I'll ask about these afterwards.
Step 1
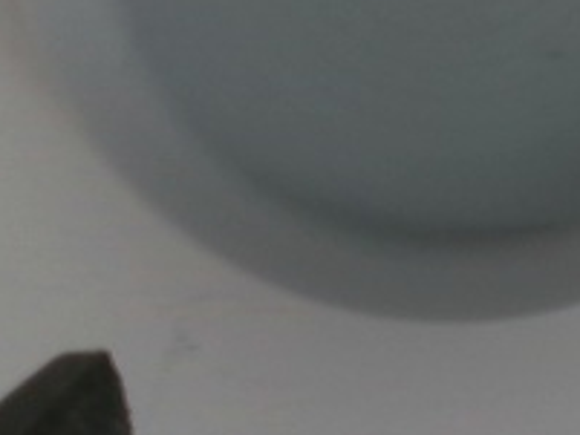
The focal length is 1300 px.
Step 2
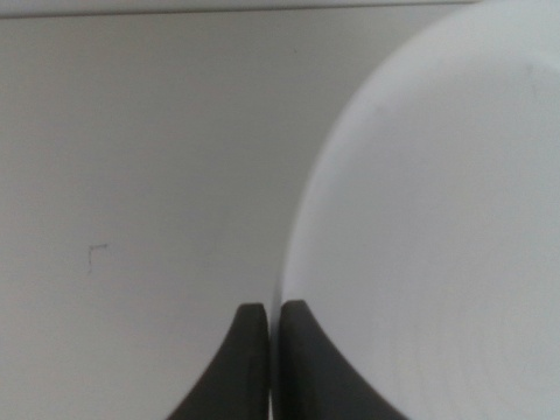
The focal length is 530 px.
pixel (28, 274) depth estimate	8.9 inches
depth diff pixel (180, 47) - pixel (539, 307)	4.3 inches
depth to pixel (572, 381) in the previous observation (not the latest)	11.7 inches
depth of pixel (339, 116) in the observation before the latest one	11.9 inches
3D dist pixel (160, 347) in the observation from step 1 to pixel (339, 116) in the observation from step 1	2.7 inches
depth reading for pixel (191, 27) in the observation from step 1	12.1 inches
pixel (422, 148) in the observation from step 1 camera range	11.7 inches
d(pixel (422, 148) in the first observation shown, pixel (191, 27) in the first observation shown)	2.4 inches
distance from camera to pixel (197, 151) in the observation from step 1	12.0 inches
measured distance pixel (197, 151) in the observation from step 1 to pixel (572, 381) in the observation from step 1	4.0 inches
